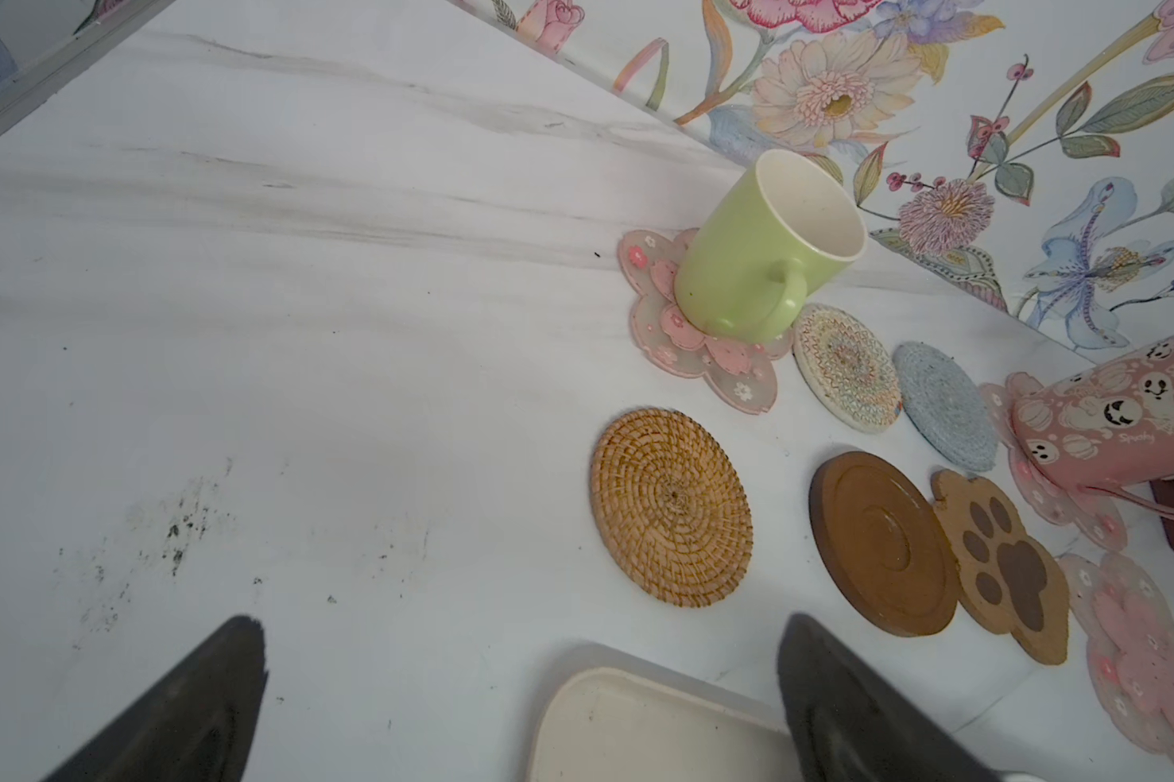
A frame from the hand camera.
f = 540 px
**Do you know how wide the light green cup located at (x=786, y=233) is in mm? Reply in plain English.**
76 mm, roughly.

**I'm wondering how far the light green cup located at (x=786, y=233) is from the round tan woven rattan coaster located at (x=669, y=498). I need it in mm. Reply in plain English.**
Close to 155 mm.

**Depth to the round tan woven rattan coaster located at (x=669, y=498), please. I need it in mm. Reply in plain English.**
Roughly 310 mm from the viewpoint.

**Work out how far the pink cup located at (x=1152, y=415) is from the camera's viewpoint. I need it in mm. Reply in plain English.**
The camera is 393 mm from the pink cup located at (x=1152, y=415).

